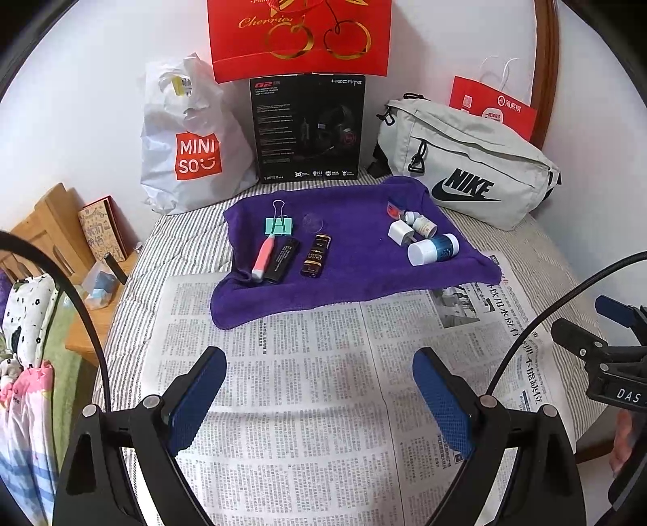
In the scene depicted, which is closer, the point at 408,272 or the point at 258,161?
the point at 408,272

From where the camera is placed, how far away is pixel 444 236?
1.064 ft

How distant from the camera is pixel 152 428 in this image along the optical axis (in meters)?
0.05

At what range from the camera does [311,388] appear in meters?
0.23

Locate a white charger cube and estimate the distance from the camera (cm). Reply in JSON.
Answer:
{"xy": [400, 234], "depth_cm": 34.5}

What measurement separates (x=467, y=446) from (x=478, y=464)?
0.047 feet

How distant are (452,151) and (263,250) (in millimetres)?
378

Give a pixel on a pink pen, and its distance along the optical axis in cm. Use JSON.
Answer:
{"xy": [263, 259], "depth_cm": 32.9}

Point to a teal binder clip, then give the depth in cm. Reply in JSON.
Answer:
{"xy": [278, 225], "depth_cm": 37.4}

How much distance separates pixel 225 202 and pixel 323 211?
207mm

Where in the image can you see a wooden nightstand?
[102, 315]

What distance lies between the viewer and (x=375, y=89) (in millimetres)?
418

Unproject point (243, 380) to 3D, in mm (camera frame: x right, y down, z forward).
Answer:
(-78, 104, 235)

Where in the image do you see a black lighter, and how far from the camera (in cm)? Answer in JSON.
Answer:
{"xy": [282, 259], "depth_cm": 32.9}

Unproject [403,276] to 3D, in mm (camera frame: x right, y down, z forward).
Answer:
(101, -5, 286)

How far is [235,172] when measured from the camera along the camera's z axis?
0.42 metres

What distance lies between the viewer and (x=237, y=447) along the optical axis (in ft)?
0.61

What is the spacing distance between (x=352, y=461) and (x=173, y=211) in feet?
1.69

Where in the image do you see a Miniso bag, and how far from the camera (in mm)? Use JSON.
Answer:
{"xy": [186, 150], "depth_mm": 339}

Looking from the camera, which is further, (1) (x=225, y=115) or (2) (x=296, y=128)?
(2) (x=296, y=128)

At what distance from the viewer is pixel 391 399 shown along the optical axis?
21.9cm

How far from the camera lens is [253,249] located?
35.4 cm

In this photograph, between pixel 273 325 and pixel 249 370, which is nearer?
pixel 249 370
